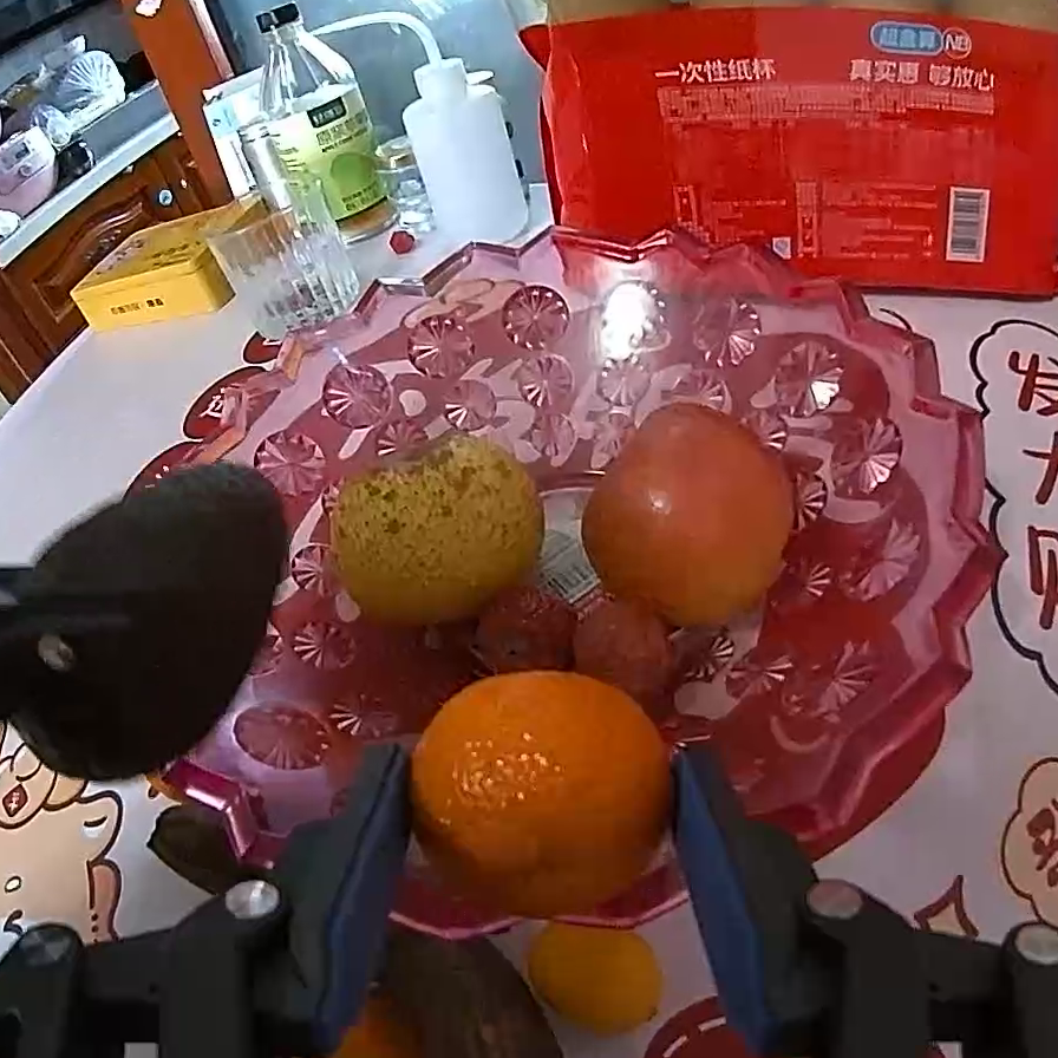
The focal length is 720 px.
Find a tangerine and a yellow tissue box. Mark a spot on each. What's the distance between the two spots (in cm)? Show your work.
Tangerine: at (540, 775), depth: about 10.3 cm
Yellow tissue box: at (159, 274), depth: about 46.9 cm
Difference in the image plane: about 39.3 cm
Depth difference = 46.9 - 10.3 = 36.6 cm
Straight-line distance = sqrt(difference in the image plane^2 + depth difference^2) = sqrt(39.3^2 + 36.6^2) = 53.7 cm
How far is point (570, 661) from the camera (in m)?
0.217
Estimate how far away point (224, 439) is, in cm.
25.8
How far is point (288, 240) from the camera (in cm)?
38.7
